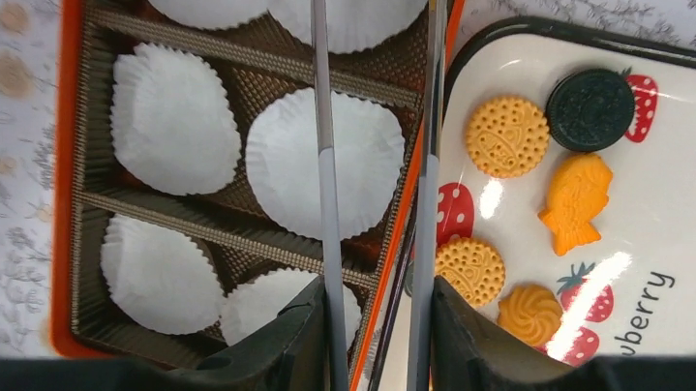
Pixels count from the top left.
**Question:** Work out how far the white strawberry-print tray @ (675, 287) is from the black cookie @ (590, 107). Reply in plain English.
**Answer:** I get 12.9 centimetres.

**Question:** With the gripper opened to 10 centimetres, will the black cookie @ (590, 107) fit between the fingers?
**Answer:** Yep.

